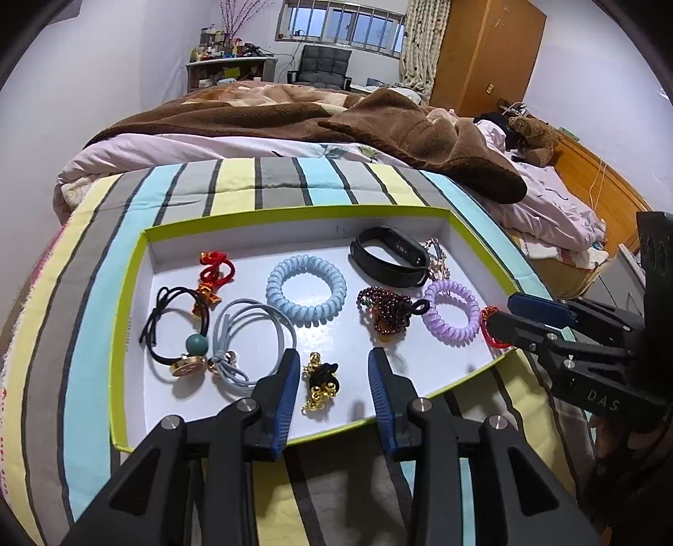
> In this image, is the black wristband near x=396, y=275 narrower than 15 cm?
yes
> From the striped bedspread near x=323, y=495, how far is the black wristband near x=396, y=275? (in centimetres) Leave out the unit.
15.1
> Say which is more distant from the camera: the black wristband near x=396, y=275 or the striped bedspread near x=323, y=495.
black wristband
